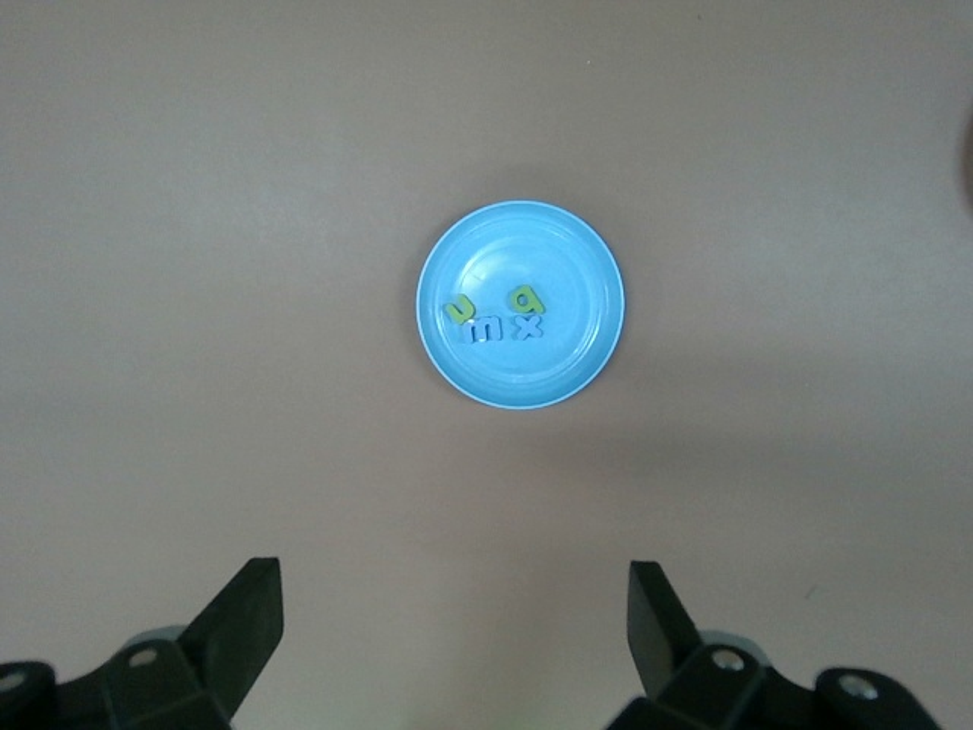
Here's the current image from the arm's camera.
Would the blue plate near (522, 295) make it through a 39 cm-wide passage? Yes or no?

yes

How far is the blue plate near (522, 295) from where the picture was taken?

I'd say 58.3 cm.

